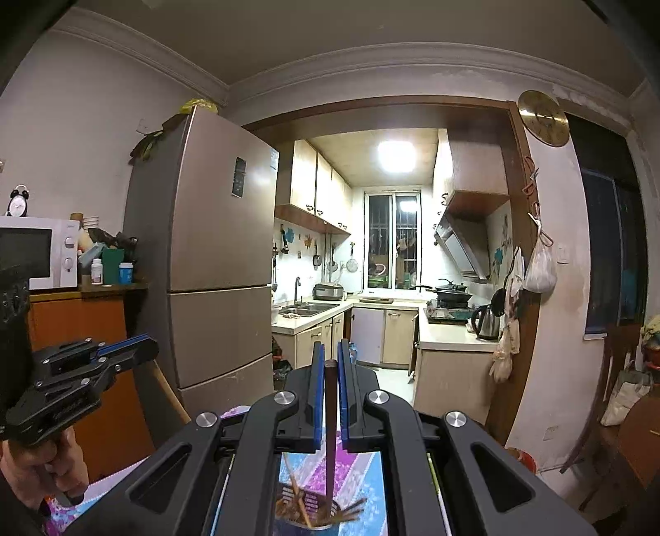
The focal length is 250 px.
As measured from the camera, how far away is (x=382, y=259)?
11.264 feet

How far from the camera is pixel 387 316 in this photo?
2857 mm

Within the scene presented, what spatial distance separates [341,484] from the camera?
0.430 meters

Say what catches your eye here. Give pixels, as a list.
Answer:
- microwave (38, 251)
- dark brown chopstick (331, 429)

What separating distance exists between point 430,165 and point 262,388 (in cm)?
261.7

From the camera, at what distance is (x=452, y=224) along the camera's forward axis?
1.815 m

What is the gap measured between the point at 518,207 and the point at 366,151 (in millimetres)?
1630

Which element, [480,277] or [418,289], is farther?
[418,289]

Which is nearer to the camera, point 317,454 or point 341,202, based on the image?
point 317,454

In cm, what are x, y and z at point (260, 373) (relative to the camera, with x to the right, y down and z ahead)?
(-33.4, 44.7, 114.7)

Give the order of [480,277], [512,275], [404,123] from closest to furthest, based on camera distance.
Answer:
[512,275], [404,123], [480,277]

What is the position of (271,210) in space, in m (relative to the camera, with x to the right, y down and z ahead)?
(-0.279, -0.341, 1.183)

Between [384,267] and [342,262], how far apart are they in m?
0.588

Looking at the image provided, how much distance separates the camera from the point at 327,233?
11.094ft

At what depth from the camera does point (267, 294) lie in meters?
1.203

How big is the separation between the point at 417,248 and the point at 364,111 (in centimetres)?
237.4

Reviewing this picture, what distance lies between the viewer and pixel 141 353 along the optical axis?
0.145 meters

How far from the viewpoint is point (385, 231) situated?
339.6 cm
